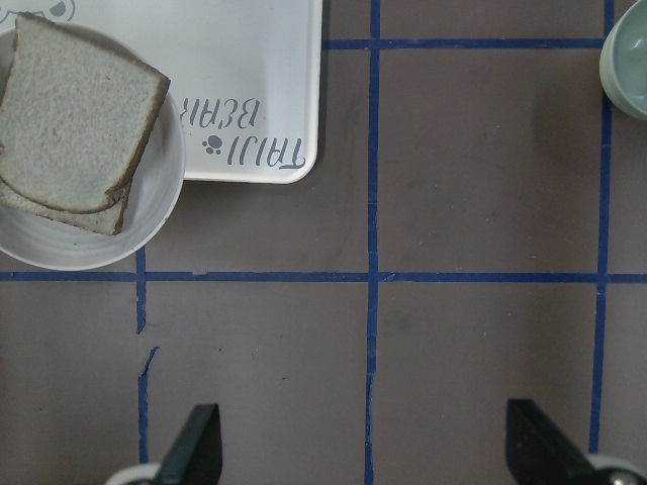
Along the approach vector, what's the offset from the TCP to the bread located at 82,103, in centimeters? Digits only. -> 18
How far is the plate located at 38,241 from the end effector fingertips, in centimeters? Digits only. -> 33
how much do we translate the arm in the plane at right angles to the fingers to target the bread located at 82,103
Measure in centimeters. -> 18 to the left, then 14 up
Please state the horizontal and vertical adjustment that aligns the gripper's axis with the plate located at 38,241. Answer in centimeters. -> 24 to the left, then 3 up
